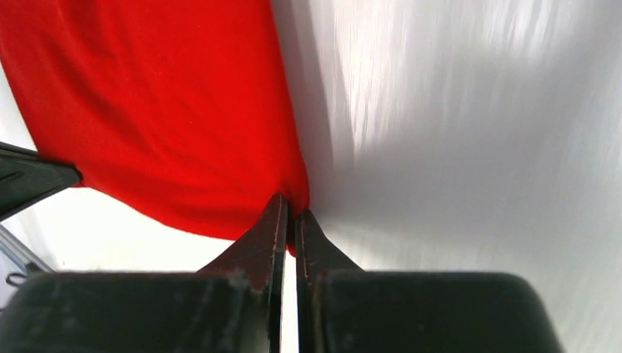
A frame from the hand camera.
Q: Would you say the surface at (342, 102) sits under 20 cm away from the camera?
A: yes
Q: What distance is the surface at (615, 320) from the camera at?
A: The depth is 10.3 cm.
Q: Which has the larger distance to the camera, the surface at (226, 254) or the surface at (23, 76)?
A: The surface at (23, 76) is further.
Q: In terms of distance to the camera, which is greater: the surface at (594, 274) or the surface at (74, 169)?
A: That's the surface at (74, 169).
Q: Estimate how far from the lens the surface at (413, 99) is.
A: It's about 11.2 cm away.
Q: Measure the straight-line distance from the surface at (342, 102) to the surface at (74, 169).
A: Just about 23.6 cm.
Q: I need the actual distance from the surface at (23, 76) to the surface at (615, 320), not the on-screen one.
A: About 35.0 cm.
